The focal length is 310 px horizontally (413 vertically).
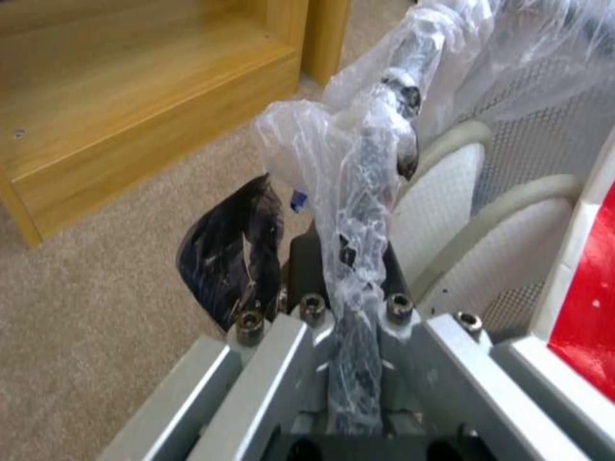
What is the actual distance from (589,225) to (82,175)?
1.848ft

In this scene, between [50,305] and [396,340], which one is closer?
[396,340]

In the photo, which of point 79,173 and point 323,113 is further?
point 79,173

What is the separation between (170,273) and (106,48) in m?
0.352

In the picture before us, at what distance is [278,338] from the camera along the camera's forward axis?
8.3 centimetres

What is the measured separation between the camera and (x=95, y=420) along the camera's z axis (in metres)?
0.362

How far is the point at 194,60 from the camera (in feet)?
2.029

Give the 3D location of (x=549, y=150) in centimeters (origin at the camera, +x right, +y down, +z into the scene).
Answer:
(11.6, -2.9, 14.8)

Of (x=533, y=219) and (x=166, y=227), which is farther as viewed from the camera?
(x=166, y=227)

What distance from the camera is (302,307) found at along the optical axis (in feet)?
0.316

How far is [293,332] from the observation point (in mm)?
84

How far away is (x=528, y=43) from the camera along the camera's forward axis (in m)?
0.133

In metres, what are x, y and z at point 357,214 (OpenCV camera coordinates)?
(0.016, -0.004, 0.099)

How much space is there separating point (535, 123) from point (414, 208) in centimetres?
6.3

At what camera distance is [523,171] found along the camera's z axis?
0.154m

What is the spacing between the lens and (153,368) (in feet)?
1.326
